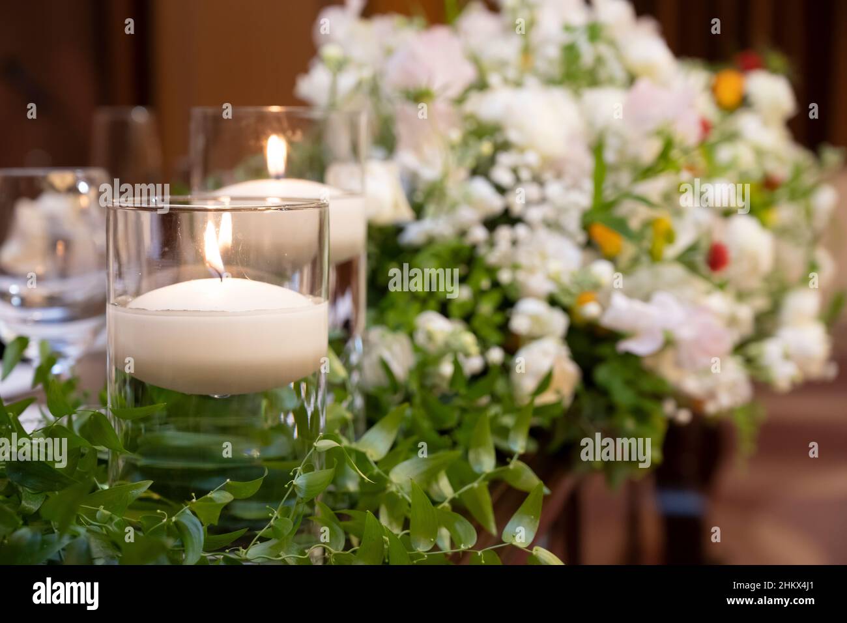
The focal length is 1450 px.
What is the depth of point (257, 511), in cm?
53.3
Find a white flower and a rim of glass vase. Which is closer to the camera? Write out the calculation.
White flower: pixel (664, 321), depth ≈ 74.9 cm
Rim of glass vase: pixel (217, 203), depth ≈ 55.8 cm
Comparison: 55.8 < 74.9
Closer to the camera: rim of glass vase
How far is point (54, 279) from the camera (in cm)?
71.7
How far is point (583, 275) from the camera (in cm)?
78.3
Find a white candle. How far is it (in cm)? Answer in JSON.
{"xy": [220, 335], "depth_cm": 51.8}
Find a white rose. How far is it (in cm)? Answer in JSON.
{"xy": [533, 118], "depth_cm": 81.7}
